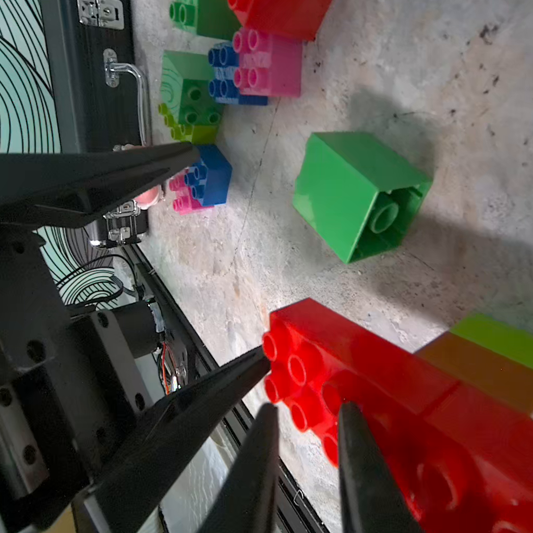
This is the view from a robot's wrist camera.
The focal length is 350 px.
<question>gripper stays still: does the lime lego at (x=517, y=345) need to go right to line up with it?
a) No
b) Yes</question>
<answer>a</answer>
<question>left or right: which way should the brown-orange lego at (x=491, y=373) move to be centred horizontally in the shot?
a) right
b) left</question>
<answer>b</answer>
